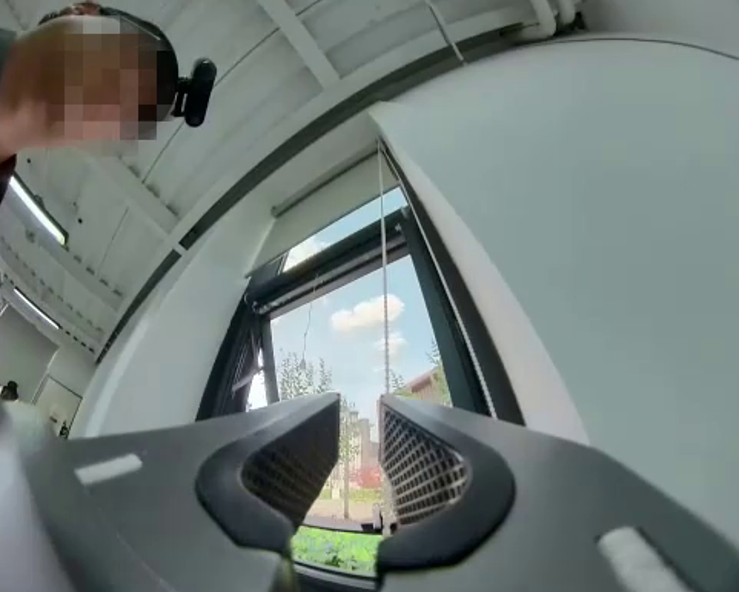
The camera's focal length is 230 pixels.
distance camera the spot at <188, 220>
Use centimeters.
It's roughly 135.5 cm from the lens.
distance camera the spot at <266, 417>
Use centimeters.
It's roughly 7.4 cm from the lens.
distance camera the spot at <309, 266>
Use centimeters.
It's roughly 73.2 cm from the lens.
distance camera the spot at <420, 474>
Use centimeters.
It's roughly 7.4 cm from the lens.
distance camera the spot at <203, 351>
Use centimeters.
It's roughly 62.6 cm from the lens.
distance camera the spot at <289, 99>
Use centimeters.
It's roughly 104.3 cm from the lens.
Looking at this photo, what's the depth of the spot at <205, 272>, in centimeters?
Looks like 72.7 cm.
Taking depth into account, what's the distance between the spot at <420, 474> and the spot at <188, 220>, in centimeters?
Just about 193.1 cm.
